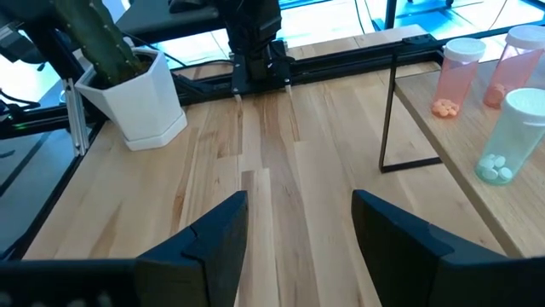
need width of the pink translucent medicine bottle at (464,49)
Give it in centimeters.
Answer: About 2.4 cm across.
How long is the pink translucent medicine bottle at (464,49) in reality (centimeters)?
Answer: Roughly 6.5 cm at its longest.
